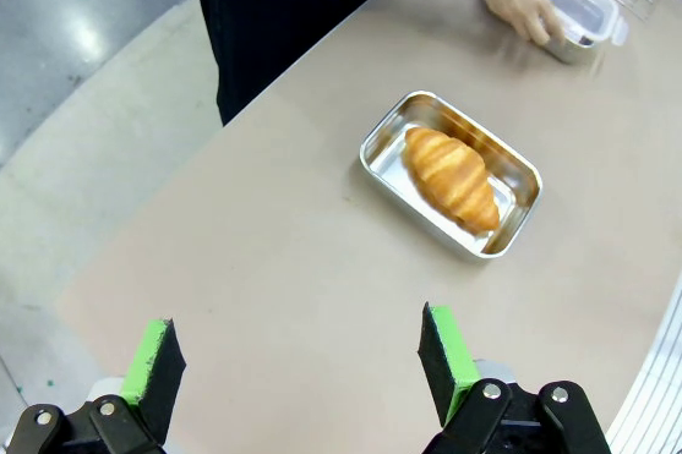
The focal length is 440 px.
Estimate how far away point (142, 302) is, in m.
0.46
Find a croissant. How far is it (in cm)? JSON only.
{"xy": [449, 174], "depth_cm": 45.5}
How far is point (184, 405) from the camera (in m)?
0.41
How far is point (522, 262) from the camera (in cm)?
45.5
